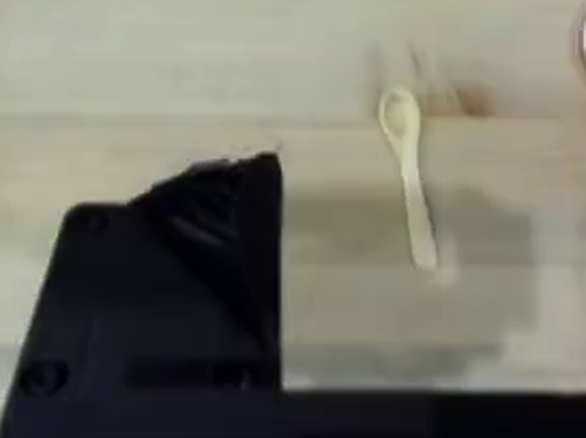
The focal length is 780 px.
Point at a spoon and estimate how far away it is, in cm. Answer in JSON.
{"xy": [402, 114], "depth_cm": 48.0}
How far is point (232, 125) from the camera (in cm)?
47.9
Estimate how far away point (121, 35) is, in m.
0.489
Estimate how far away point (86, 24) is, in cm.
49.0
